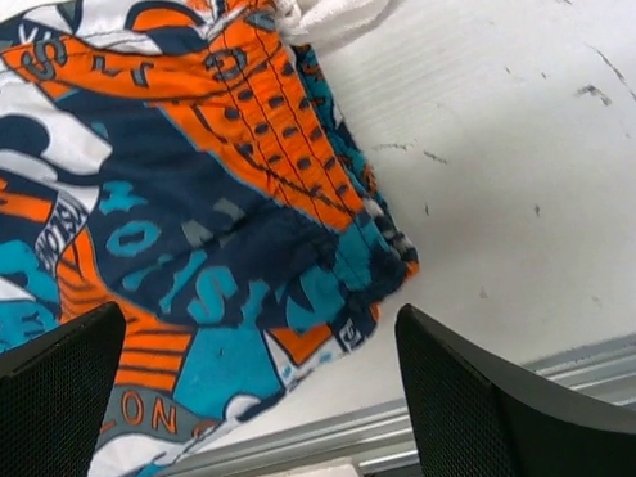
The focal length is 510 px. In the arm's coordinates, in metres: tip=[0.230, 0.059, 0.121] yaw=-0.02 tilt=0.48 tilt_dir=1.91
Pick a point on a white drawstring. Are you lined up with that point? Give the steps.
White drawstring: pixel (323, 7)
Where the gripper would land: (291, 235)
Offset right in the picture ~ 0.003 m
Offset up in the picture ~ 0.085 m
Picture right, in the arm's axes = (cos(yaw), sin(yaw)) = (cos(-0.02), sin(-0.02)) = (1.000, -0.020)
Picture up, in the arm's axes = (-sin(yaw), cos(yaw)) = (0.020, 1.000)
Move = offset right * picture right + offset up * picture up = 0.003 * (1.000, -0.020) + 0.085 * (0.020, 1.000) = (0.005, 0.085) m
New position = tip + move = (0.230, 0.059) + (0.005, 0.085) = (0.235, 0.144) m
Length of the move = sqrt(0.005**2 + 0.085**2) = 0.085 m
Lined up (within 0.02 m)? 0.085 >= 0.02, so no
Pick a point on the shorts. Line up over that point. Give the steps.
Shorts: pixel (131, 148)
Where the gripper would land: (291, 235)
Offset right in the picture ~ -0.065 m
Offset up in the picture ~ 0.034 m
Picture right, in the arm's axes = (cos(yaw), sin(yaw)) = (cos(-0.02), sin(-0.02)) = (1.000, -0.020)
Picture up, in the arm's axes = (-sin(yaw), cos(yaw)) = (0.020, 1.000)
Move = offset right * picture right + offset up * picture up = -0.065 * (1.000, -0.020) + 0.034 * (0.020, 1.000) = (-0.064, 0.035) m
New position = tip + move = (0.230, 0.059) + (-0.064, 0.035) = (0.166, 0.094) m
Length of the move = sqrt((-0.064)**2 + 0.035**2) = 0.073 m
Lined up already (within 0.02 m)? 0.073 >= 0.02, so no
